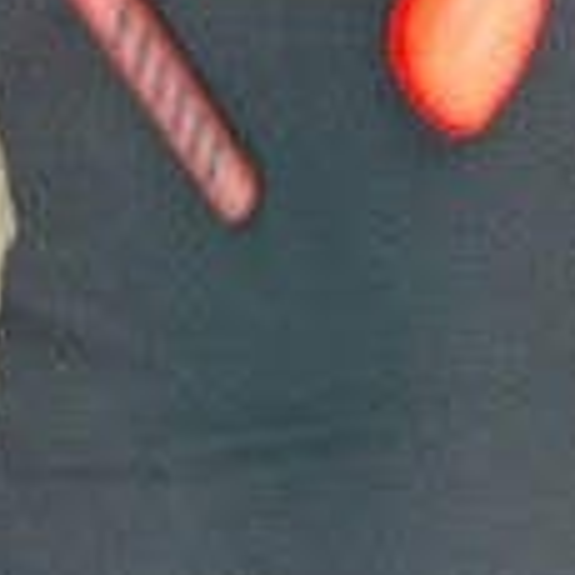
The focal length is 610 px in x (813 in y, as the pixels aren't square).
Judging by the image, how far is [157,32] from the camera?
0.826 feet

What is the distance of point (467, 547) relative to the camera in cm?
33.4

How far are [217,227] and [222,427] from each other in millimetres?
81

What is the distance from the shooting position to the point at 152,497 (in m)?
0.325

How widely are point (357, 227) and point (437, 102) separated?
2.45 inches

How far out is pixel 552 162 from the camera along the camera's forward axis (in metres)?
0.270

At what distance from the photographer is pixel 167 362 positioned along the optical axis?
0.301m

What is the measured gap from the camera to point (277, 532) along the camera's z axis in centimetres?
33.2

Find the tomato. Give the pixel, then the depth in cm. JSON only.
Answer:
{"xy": [472, 42], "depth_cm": 22.4}

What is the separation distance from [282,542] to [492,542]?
11.4 centimetres

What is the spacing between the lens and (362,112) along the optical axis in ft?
0.870

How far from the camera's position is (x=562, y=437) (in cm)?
31.2

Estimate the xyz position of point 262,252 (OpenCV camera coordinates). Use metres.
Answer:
(-0.012, -0.012, 0.284)

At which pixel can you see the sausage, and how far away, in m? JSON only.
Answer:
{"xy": [162, 92], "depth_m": 0.254}

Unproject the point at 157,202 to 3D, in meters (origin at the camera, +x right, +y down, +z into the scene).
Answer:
(-0.059, -0.029, 0.275)

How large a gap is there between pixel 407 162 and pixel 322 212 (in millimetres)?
41
